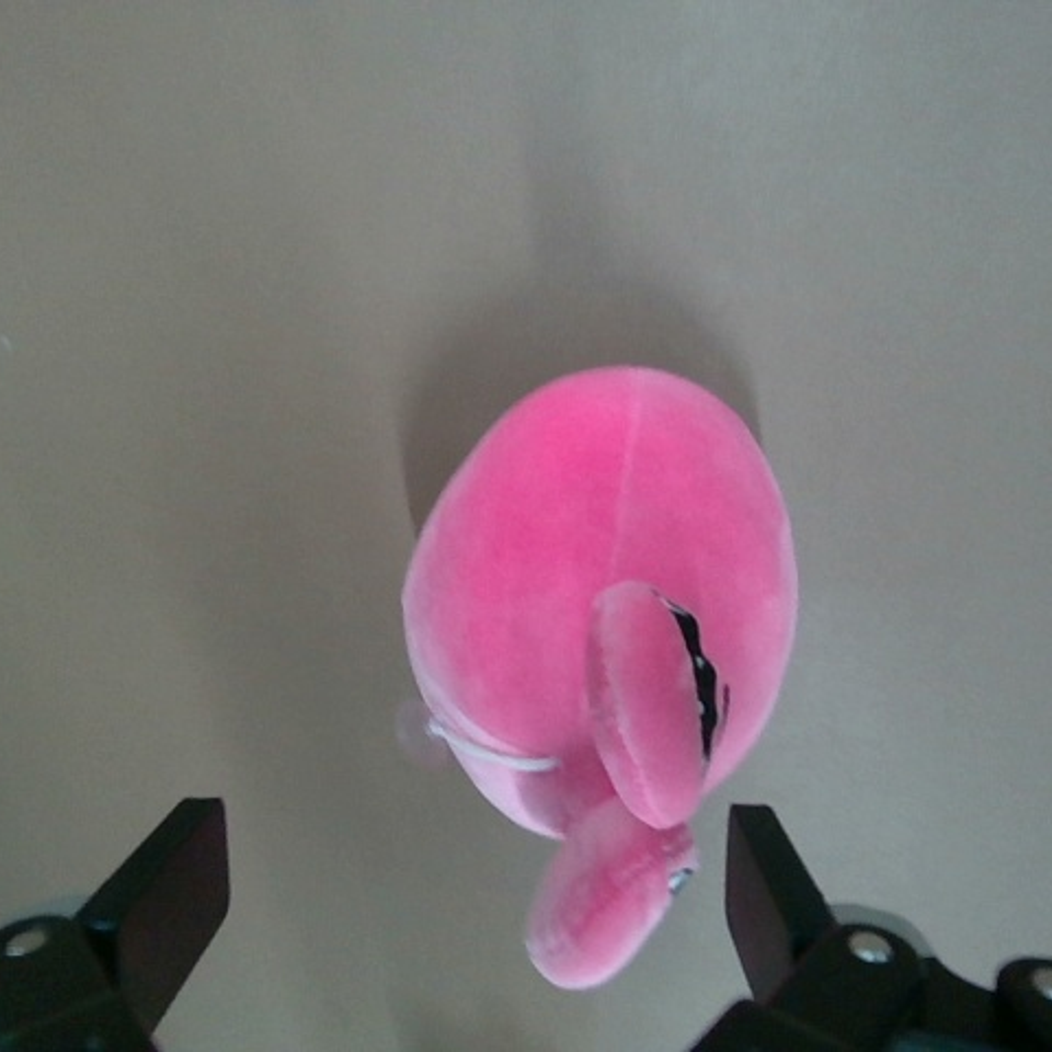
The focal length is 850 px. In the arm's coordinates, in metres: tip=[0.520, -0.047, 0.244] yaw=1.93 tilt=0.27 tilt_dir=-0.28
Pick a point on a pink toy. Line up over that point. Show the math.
Pink toy: at (625, 502)
Where the gripper would land: (550, 643)
Offset right in the image ≈ 0.021 m
Offset up in the image ≈ 0.038 m
Image right, in the arm's axes = (cos(yaw), sin(yaw)) = (cos(1.93), sin(1.93)) = (-0.352, 0.936)
Image up, in the arm's axes = (-sin(yaw), cos(yaw)) = (-0.936, -0.352)
Move = offset right × image right + offset up × image up = 0.021 × (-0.352, 0.936) + 0.038 × (-0.936, -0.352) = (-0.043, 0.006) m
Goal = tip + move = (0.520, -0.047) + (-0.043, 0.006) = (0.477, -0.041) m
Length of the move = √((-0.043)² + 0.006²) = 0.043 m
Lined up to begin with (within 0.02 m)? 0.043 ≥ 0.02, so no
